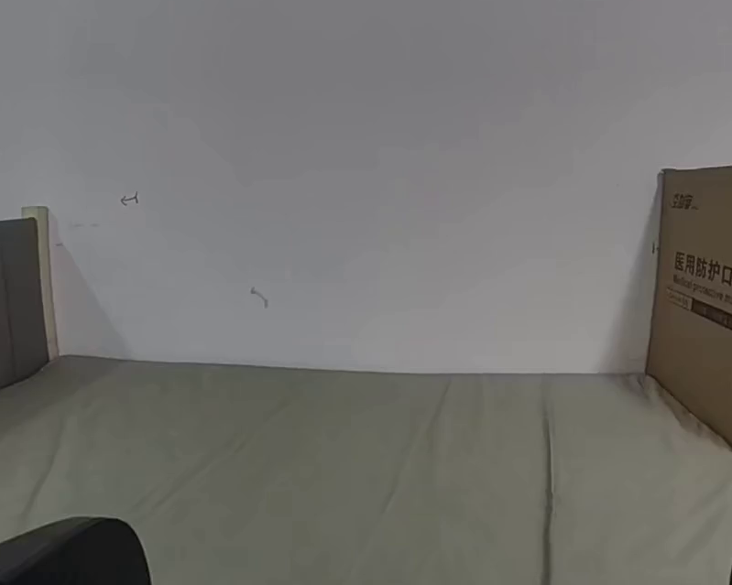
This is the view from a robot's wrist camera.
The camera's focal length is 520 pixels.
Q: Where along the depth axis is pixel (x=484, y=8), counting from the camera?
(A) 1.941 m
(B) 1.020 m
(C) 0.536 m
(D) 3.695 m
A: B
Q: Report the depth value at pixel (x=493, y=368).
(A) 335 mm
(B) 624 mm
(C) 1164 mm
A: C
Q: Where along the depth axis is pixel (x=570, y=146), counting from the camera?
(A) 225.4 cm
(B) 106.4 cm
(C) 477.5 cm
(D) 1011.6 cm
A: B
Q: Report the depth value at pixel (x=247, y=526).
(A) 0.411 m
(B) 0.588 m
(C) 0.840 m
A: B
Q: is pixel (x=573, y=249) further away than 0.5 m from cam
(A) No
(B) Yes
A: B
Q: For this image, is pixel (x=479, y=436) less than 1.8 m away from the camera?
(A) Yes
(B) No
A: A
